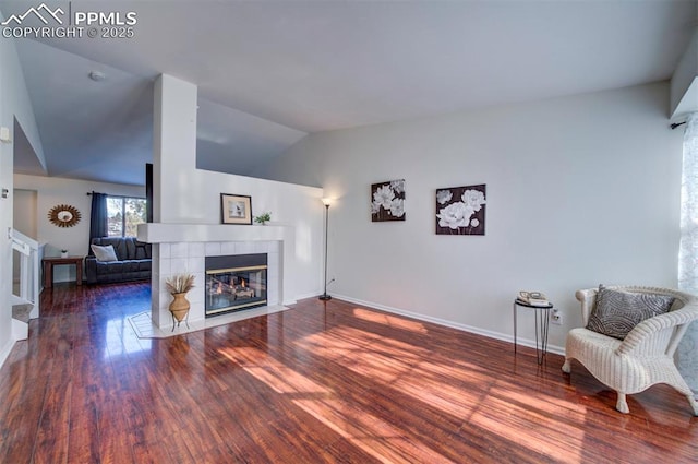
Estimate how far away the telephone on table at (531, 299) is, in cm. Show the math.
Opposite edges: (517, 298), (548, 300)
True size ≈ 32.0 cm
Size in the image = sqrt((548 - 517)^2 + (300 - 298)^2) = 31 px
Focal length ≈ 290 px
Distance = focal length * true size / size in the image = 290 * 32.0 / 31 = 299.4 cm
